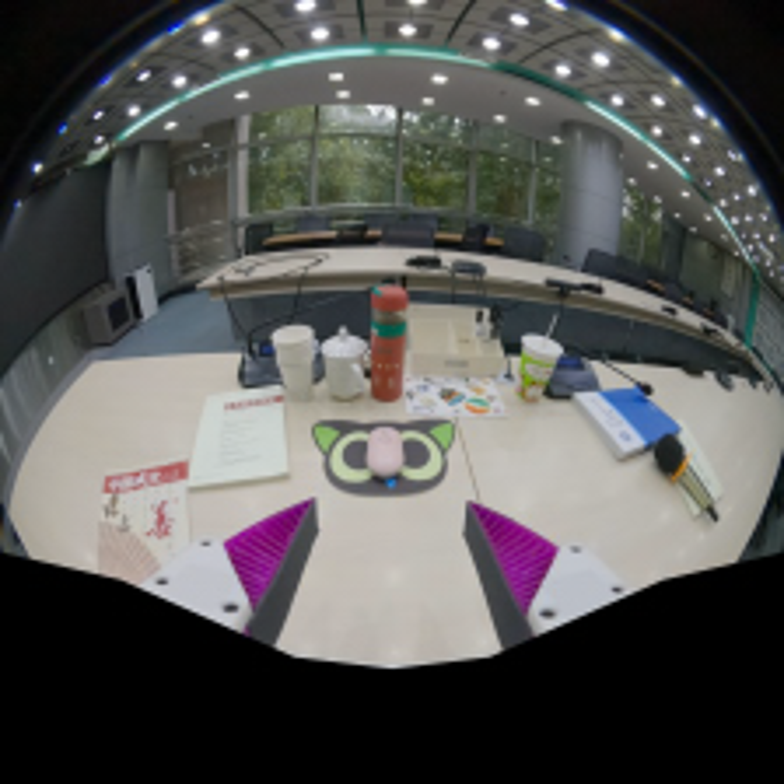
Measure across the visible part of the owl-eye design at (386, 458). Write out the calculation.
True size ≈ 19.5 cm
Edge pixels: (327, 458), (446, 458)
Apparent size = 446 − 327 = 119 px
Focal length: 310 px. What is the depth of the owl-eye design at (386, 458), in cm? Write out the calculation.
Distance from the camera = focal length × true size / apparent size = 310 × 19.5 / 119 = 50.8 cm
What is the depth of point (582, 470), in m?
0.464
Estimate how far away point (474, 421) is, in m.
0.572
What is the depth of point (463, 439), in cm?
53.4
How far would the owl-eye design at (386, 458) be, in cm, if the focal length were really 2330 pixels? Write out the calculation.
Distance from the camera = focal length × true size / apparent size = 2330 × 19.5 / 119 = 381.8 cm
